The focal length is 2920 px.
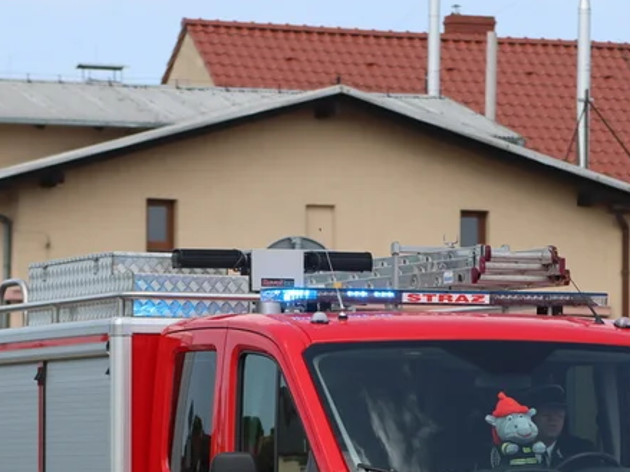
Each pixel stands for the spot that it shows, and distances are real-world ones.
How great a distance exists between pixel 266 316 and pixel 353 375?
0.78 meters

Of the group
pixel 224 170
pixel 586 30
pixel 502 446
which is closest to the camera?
pixel 502 446

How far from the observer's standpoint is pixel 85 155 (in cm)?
4210

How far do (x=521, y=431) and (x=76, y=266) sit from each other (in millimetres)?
3600

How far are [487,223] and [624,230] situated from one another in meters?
2.11

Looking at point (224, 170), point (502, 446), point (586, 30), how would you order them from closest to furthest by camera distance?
point (502, 446)
point (224, 170)
point (586, 30)

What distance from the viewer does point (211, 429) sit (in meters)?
13.5

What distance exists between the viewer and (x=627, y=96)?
5834 centimetres

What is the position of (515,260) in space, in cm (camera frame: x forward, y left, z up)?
(1447, -100, -12)

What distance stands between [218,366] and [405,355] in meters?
1.02

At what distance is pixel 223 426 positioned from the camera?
13412mm

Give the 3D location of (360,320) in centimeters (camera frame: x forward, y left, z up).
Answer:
(1319, -21, -38)

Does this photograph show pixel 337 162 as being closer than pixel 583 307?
No

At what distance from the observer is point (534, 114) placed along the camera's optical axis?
57535 millimetres

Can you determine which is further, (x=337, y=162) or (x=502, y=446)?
(x=337, y=162)

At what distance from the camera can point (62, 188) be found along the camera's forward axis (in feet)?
140

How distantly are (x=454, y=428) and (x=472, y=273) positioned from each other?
1823 mm

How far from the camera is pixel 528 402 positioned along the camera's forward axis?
12906 mm

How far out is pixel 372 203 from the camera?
44.2 m

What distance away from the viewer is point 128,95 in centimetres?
5201

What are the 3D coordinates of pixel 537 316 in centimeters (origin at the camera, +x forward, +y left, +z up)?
(1373, -105, -38)

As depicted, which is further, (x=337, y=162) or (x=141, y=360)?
(x=337, y=162)

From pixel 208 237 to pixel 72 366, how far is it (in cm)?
2861
